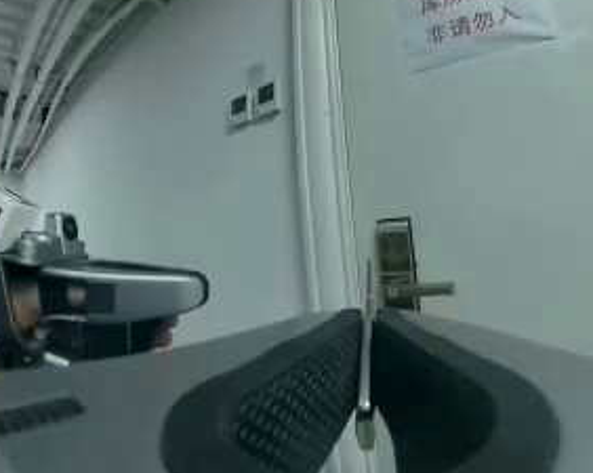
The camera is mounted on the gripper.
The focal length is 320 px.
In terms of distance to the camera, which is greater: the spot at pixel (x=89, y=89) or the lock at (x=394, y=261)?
the spot at pixel (x=89, y=89)
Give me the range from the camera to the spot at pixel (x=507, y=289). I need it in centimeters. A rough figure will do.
48cm
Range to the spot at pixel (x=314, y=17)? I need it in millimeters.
675mm
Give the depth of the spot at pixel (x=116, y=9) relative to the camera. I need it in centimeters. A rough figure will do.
133cm
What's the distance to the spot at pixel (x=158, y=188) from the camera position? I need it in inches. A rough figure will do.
48in
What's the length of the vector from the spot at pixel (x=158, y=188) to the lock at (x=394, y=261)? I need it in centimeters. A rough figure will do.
97cm
